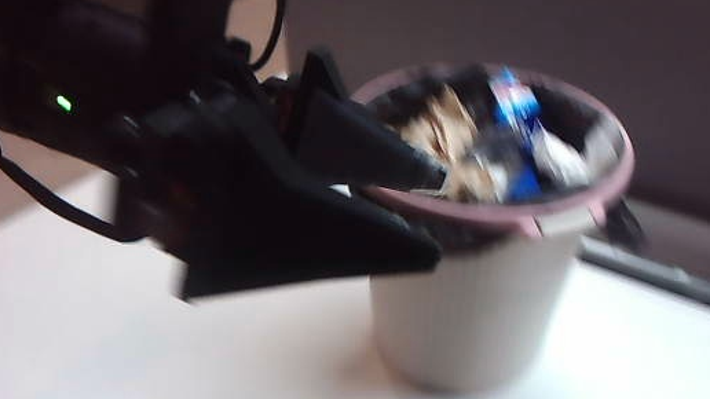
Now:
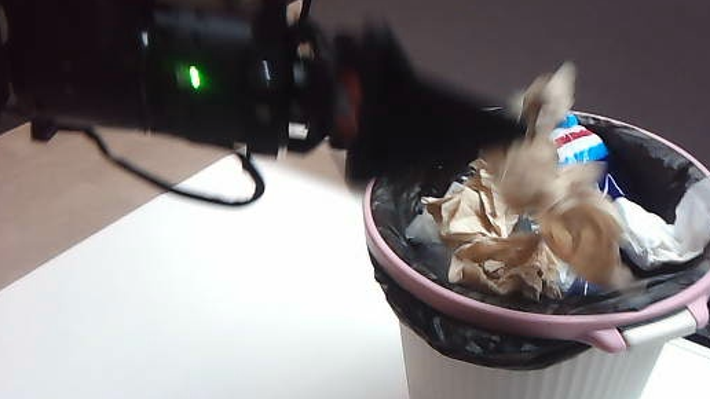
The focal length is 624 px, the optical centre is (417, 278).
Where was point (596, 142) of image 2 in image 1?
[527, 92]
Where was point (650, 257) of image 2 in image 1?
[565, 180]
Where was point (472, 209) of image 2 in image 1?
[425, 136]
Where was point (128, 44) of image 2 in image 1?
moved
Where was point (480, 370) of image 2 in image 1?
hidden
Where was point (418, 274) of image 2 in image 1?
hidden
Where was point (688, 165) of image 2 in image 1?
[597, 109]
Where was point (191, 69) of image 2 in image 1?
moved
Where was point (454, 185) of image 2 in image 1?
[411, 118]
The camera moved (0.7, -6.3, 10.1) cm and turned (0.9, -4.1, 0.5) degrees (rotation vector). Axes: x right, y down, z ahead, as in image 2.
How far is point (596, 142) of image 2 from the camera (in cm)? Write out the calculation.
Match in image 1: (527, 92)
Lens distortion: small
Without the rotation = (527, 92) rotated by (-0.9, 4.1, -0.5) degrees = (571, 99)
Shift in y = 99 - 142 = -43 px
Pixels from centre = 99 - 278 = -179 px
Depth = (focal length × move down - pixels from centre × move ahead) / shift = (624 × (-6.3) - (-179) × 10.1) / (-43) = (-3931.2 - (-1807.9)) / (-43) = -2123.3 / (-43) = 49.4 cm
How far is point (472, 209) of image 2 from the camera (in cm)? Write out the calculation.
Match in image 1: (425, 136)
Lens distortion: small
Without the rotation = (425, 136) rotated by (-0.9, 4.1, -0.5) degrees = (468, 146)
Shift in y = 146 - 209 = -63 px
Pixels from centre = 146 - 278 = -132 px
Depth = (focal length × move down - pixels from centre × move ahead) / shift = (624 × (-6.3) - (-132) × 10.1) / (-63) = (-3931.2 - (-1333.2)) / (-63) = -2598 / (-63) = 41.2 cm
